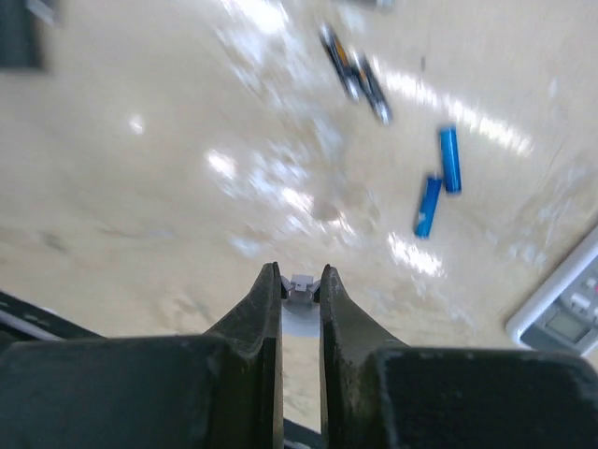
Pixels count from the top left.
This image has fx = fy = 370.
Estimate the distance from the camera to pixel [77, 190]. I need it in mm.
Roughly 280 mm.
Tell me the depth offset from pixel [359, 318] to pixel [513, 282]. I need it in mm.
About 172 mm.
Can you measure pixel [359, 318] to pixel [513, 282]? I need it in mm.
Around 221 mm, point to point.
distance from pixel [77, 190] to pixel [474, 162]? I need it in mm.
~290 mm
Of the two, pixel [482, 203] and pixel [298, 350], which one is farther back?
Pixel [298, 350], I'd say.
What is the distance between the camera and pixel [577, 75]? I need it in mm.
Roughly 217 mm from the viewpoint.
